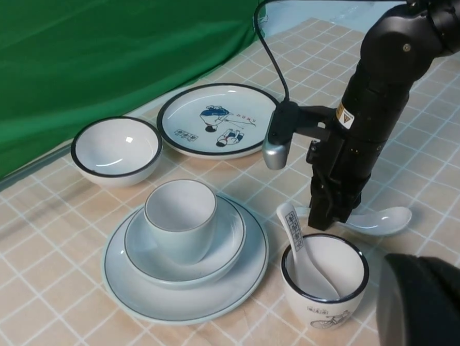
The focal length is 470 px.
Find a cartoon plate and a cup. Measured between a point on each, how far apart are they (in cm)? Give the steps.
Cartoon plate: at (212, 122), depth ≈ 71.0 cm
Cup: at (180, 204), depth ≈ 49.2 cm
Difference in the image plane ≈ 10.8 cm
Depth difference = 71.0 − 49.2 = 21.8 cm
Distance = √(difference in the image plane² + depth difference²) = √(10.8² + 21.8²) = 24.3 cm
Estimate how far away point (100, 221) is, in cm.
56.7
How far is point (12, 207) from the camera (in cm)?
58.7
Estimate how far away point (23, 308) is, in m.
0.479
